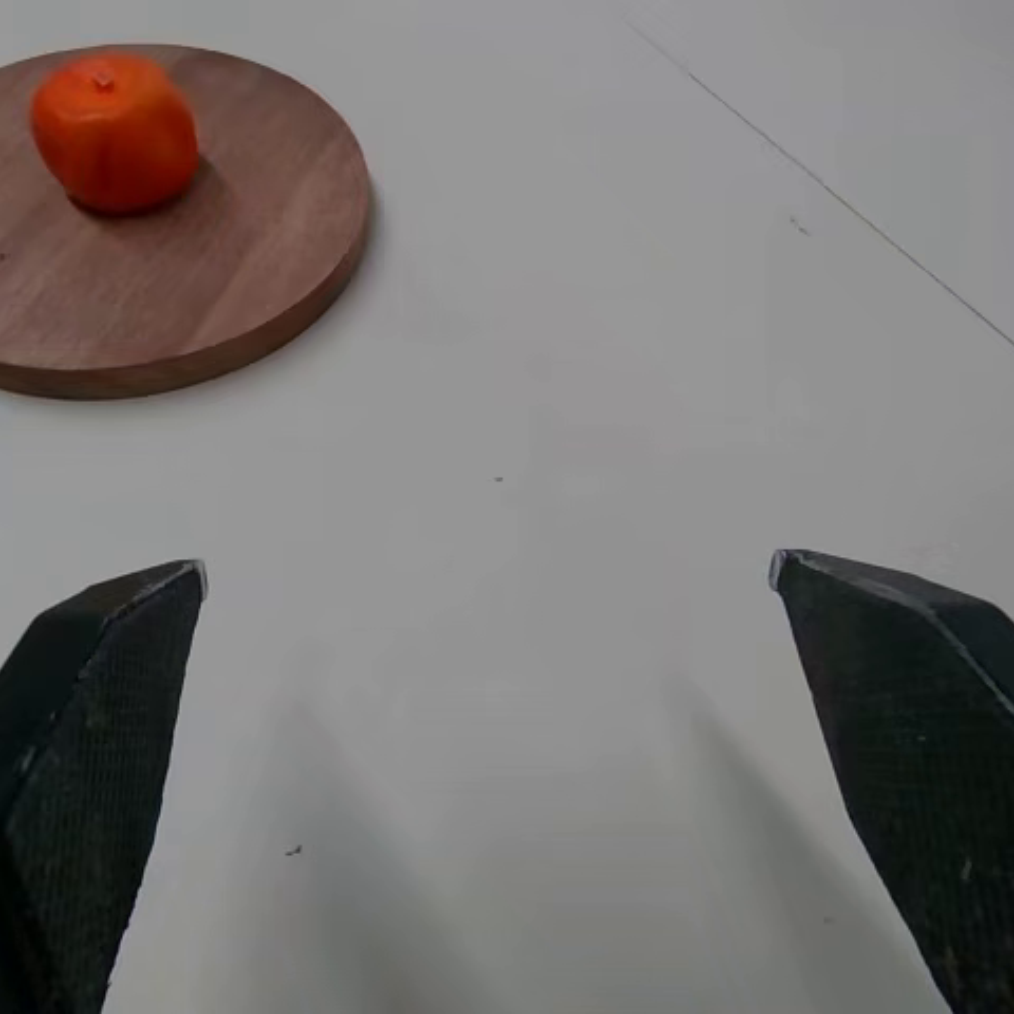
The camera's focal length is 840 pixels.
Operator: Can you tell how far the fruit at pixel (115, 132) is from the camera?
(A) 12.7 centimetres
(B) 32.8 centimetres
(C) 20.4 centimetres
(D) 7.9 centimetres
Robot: C
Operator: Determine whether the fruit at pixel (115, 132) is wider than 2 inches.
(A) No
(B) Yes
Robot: A
